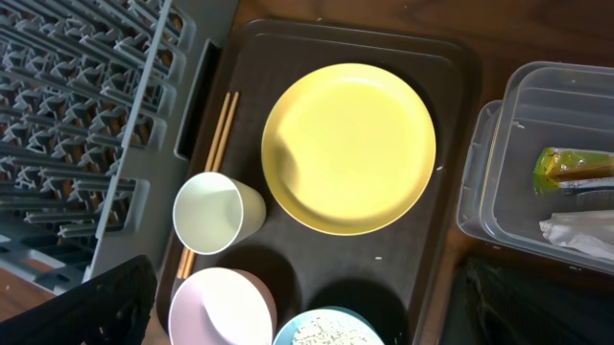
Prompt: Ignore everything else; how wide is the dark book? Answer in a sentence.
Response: I can't spot any dark book.

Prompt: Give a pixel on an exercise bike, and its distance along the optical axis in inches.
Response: I can't see the exercise bike here.

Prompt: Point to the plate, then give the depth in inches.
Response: <349, 149>, 13.7 in

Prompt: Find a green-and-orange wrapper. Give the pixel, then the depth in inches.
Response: <576, 165>, 10.8 in

